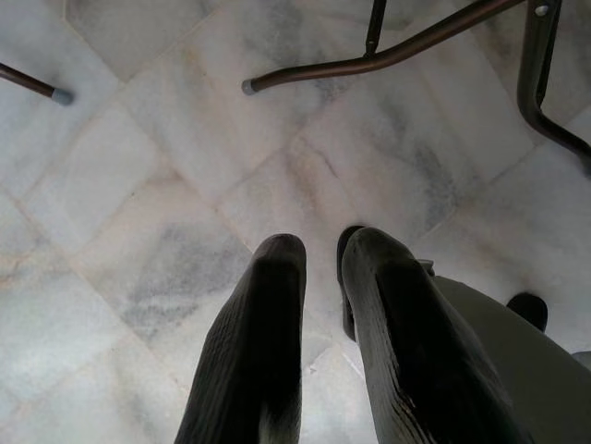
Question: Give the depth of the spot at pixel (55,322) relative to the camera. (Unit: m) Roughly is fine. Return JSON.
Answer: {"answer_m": 0.68}

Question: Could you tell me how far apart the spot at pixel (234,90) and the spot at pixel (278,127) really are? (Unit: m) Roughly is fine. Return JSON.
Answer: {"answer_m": 0.11}

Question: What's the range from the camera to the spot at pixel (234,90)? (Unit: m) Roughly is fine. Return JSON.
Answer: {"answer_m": 0.68}

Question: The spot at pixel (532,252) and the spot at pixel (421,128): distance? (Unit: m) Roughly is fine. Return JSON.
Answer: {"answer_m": 0.29}

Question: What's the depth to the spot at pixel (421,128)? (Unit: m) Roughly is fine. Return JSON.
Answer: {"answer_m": 0.68}

